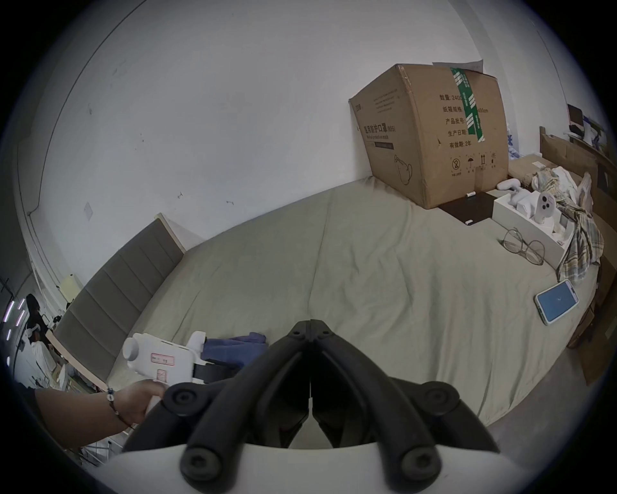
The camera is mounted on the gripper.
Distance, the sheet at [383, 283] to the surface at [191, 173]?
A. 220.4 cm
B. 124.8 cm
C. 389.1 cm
B
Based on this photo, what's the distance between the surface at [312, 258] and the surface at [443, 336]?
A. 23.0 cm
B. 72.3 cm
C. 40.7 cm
C
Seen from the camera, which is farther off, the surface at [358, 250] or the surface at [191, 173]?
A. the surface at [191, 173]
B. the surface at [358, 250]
A
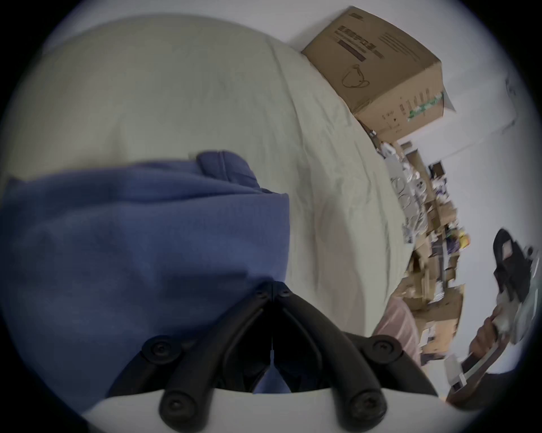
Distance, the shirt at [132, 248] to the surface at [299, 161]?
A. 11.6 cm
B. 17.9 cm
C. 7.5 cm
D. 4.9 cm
B
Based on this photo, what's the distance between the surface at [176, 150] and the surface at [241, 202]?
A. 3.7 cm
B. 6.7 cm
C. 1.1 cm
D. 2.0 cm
B
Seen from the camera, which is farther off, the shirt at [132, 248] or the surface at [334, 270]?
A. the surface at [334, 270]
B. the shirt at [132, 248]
A
